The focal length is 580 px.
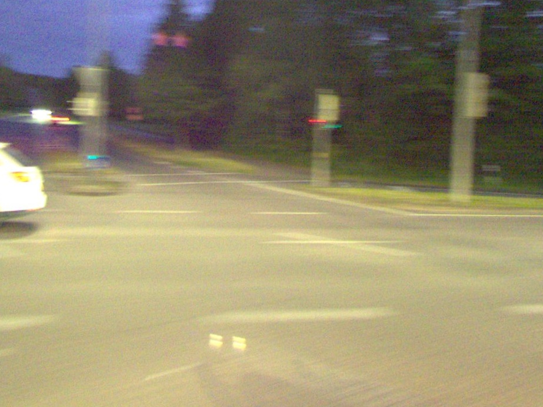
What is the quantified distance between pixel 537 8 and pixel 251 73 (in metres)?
14.5

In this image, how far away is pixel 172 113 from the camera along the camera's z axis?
3589 centimetres

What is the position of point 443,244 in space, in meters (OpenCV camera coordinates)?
(2.62, 0.59, 9.80)

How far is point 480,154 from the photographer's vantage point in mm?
29521

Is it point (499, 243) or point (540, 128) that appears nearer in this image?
point (499, 243)

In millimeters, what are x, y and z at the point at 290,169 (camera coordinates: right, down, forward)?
(924, -1729, 31298)

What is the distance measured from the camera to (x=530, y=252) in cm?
966

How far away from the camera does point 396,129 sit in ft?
101

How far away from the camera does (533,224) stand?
1307 cm

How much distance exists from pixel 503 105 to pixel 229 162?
14.2 metres

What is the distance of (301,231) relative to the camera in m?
10.4

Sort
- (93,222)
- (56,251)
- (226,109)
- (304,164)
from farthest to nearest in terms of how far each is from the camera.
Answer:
(226,109) > (304,164) > (93,222) > (56,251)

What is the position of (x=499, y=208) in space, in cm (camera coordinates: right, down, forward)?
(567, 9, 1611)

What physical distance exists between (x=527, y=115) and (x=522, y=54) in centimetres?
432

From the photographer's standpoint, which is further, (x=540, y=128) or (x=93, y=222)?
(x=540, y=128)

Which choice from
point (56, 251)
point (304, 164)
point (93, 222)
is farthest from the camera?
point (304, 164)

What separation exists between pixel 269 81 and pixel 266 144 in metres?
5.37

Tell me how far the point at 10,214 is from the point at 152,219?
9.53ft

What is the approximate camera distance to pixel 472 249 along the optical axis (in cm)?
952

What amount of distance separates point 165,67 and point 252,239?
28106mm

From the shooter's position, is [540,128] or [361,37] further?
[361,37]

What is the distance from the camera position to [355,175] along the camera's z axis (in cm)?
2770

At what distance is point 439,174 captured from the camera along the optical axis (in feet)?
93.3
